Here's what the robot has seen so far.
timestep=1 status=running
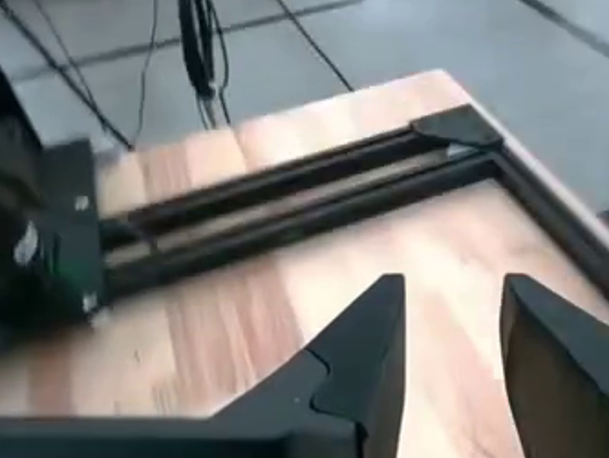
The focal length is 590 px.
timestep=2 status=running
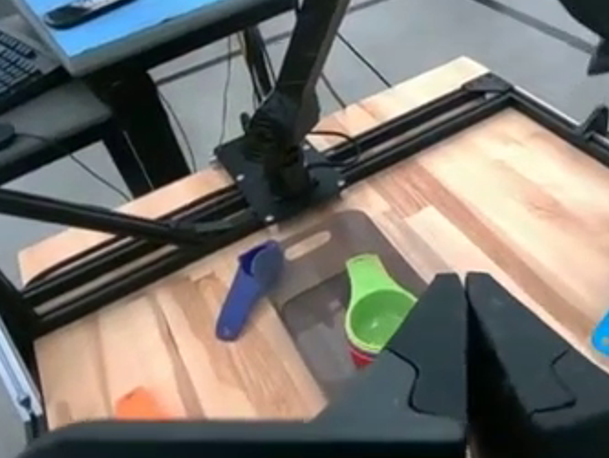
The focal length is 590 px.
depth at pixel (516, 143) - 0.82 metres.
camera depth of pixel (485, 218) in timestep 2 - 0.73 metres.
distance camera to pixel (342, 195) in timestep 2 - 0.83 metres.
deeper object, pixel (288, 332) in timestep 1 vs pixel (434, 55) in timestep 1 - Pixel (434, 55) in timestep 1.
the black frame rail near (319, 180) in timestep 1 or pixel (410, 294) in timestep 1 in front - Pixel (410, 294) in timestep 1.
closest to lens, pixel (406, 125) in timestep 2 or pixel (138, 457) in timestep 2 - Pixel (138, 457) in timestep 2.
